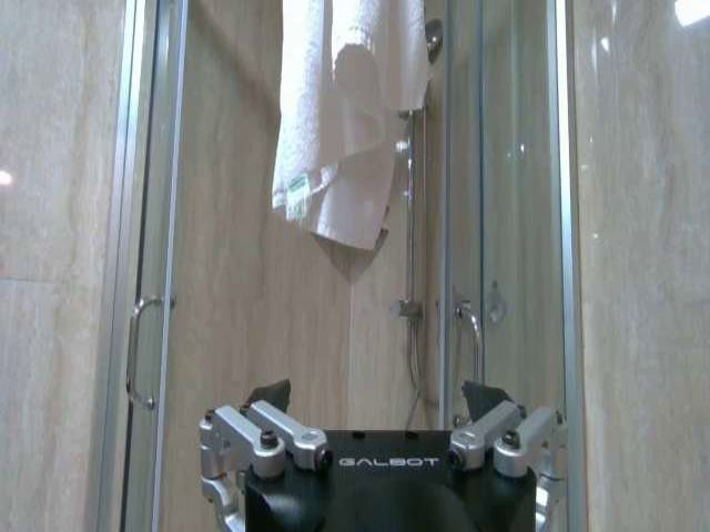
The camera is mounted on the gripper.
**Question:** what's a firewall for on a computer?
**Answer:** it filters network traffic to block connections that aren't allowed.

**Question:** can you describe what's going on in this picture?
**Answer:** a white towel is hanging up high in front of a glass shower enclosure with metal handles. behind it there are beige walls and a metal shower rail with a hose. a black and silver robot gripper pokes in at the bottom.

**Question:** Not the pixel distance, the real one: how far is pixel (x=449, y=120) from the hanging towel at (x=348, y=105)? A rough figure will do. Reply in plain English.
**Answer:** The real-world distance between pixel (x=449, y=120) and the hanging towel at (x=348, y=105) is approximately 0.75 m.

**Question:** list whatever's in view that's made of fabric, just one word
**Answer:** towel

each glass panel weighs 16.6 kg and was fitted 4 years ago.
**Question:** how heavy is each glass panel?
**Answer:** each glass panel weighs 16.6 kg.

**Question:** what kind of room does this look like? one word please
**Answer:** bathroom

